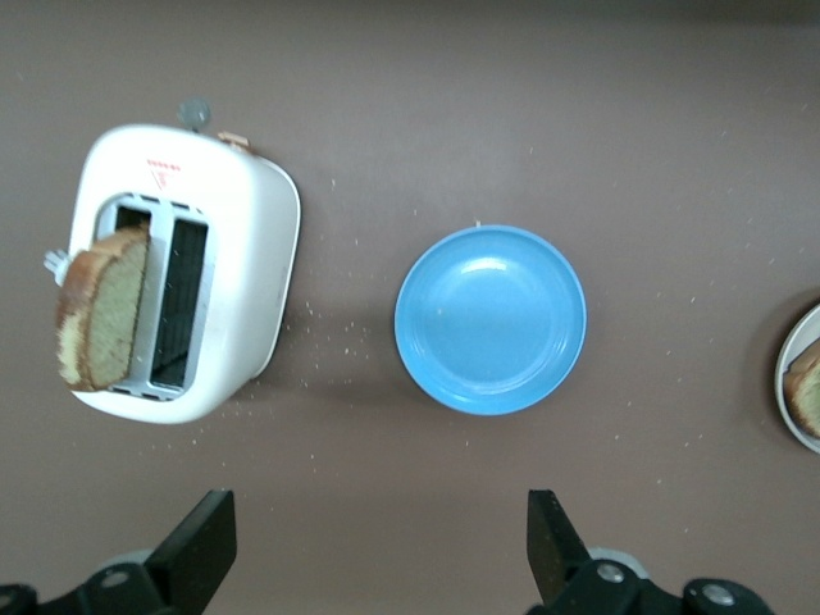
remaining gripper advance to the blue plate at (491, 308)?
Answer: The blue plate at (491, 308) is 36.9 cm ahead.
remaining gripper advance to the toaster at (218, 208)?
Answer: The toaster at (218, 208) is 20.1 cm ahead.
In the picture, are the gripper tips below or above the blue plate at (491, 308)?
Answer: In the picture, the gripper tips are below the blue plate at (491, 308).
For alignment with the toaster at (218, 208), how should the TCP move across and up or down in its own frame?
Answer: In the end effector's frame, pointing the fingers straight at the toaster at (218, 208) calls for a shift of 13.0 cm to the left and 12.0 cm up.
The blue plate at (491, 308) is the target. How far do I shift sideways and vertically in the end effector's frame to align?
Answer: Move 9.1 cm to the right and 3.5 cm up.
